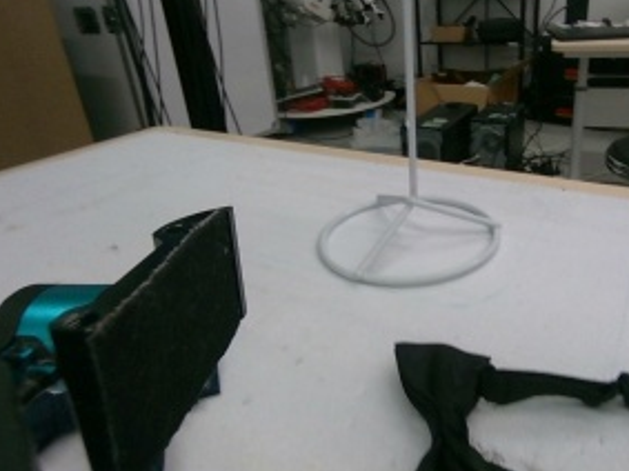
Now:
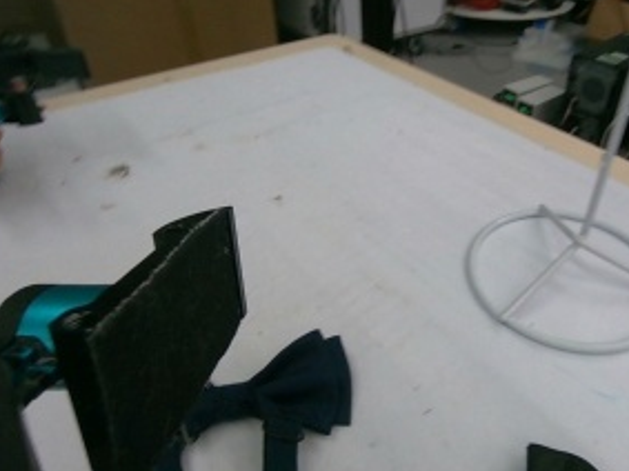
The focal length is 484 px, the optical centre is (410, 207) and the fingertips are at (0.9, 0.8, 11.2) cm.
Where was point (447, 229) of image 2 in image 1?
[296, 232]
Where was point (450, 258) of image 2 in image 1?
[302, 251]
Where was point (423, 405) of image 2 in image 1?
[293, 358]
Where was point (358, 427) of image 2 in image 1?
[230, 393]
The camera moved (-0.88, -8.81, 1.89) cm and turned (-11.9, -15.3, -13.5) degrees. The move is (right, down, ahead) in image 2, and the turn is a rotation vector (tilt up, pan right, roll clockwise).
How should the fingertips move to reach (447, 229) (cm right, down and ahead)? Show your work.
Same point in image 1: (296, 232)
Lens distortion: small
With the camera's turn undone = (296, 232) rotated by (11.9, 15.3, 13.5) degrees = (435, 120)
Shift in y = 120 - 229 = -109 px
Pixels from centre = 120 - 207 = -87 px
Depth = (focal length * move down - pixels from centre * move ahead) / shift = (484 * (-8.81) - (-87) * 1.89) / (-109) = (-4264.04 - (-164.43)) / (-109) = -4099.61 / (-109) = 37.6 cm
Right of the camera = (x - centre x) * depth / focal length = (447 - 410) * 37.6 / 484 = 2.9 cm
Down from the camera = (y - centre y) * depth / focal length = (229 - 207) * 37.6 / 484 = 1.7 cm
From the fingertips = (right, down, depth) - fingertips = (2.9, 1.7, 37.6) - (0.9, 0.8, 11.2) = (2.0, 0.9, 26.4) cm
If I closed now, would that point be between the fingertips? no
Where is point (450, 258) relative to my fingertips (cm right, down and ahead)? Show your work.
Same point in image 1: (302, 251)
Lens distortion: small
With the camera's turn undone = (302, 251) rotated by (11.9, 15.3, 13.5) degrees = (437, 140)
Shift in y = 140 - 258 = -118 px
Pixels from centre = 140 - 207 = -67 px
Depth = (focal length * move down - pixels from centre * move ahead) / shift = (484 * (-8.81) - (-67) * 1.89) / (-118) = (-4264.04 - (-126.63)) / (-118) = -4137.41 / (-118) = 35.1 cm
Right of the camera = (x - centre x) * depth / focal length = (450 - 410) * 35.1 / 484 = 2.9 cm
Down from the camera = (y - centre y) * depth / focal length = (258 - 207) * 35.1 / 484 = 3.7 cm
From the fingertips = (right, down, depth) - fingertips = (2.9, 3.7, 35.1) - (0.9, 0.8, 11.2) = (2.0, 2.9, 23.9) cm
If I closed now, would that point be between the fingertips? no
